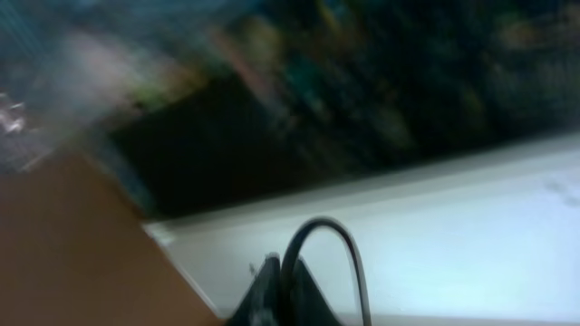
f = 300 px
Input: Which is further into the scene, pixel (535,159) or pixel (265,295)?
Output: pixel (535,159)
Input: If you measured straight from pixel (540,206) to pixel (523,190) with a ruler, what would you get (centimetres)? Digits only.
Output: 3.8
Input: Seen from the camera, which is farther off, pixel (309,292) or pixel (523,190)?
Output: pixel (523,190)
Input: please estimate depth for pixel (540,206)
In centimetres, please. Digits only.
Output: 45.8
